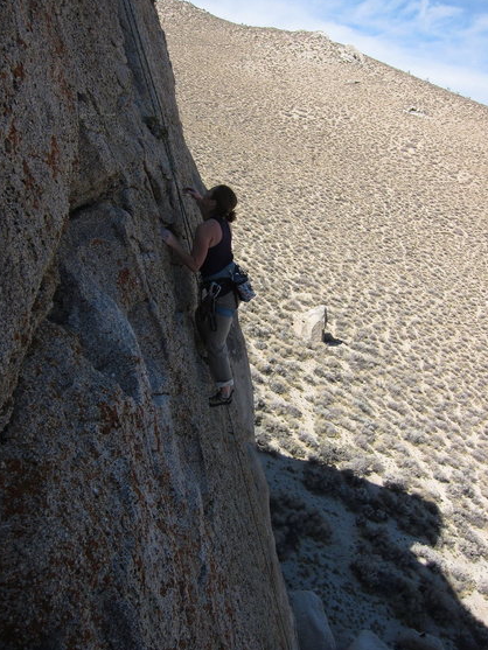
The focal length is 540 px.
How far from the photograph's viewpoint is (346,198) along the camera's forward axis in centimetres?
3289

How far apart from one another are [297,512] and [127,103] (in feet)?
28.4

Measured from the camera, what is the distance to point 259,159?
114 feet

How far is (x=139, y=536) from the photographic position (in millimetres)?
3099

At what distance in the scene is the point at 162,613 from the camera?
10.3 feet

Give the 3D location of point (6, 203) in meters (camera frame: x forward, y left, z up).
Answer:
(2.59, 1.14, 0.58)

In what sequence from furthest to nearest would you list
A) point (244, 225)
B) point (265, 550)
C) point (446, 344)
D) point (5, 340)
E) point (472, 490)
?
point (244, 225), point (446, 344), point (472, 490), point (265, 550), point (5, 340)

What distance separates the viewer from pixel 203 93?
44.1 metres

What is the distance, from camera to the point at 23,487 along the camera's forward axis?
2.55 metres

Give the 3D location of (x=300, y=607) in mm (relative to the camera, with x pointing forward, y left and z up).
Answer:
(8227, -852, -4248)

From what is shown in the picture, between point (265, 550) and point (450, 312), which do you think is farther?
point (450, 312)

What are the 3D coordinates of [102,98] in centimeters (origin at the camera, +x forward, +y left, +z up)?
(425, 111, 178)

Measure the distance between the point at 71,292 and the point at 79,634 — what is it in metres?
1.86

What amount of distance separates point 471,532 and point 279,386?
5.83 meters

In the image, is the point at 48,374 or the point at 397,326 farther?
the point at 397,326

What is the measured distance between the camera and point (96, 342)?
11.1ft

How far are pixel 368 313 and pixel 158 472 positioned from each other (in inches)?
750

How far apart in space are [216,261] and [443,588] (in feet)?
29.6

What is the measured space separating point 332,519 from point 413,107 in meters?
49.3

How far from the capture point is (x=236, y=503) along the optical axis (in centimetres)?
523

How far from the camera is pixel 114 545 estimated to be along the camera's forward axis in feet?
9.56

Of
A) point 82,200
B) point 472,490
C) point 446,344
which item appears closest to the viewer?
point 82,200

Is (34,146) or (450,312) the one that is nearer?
(34,146)
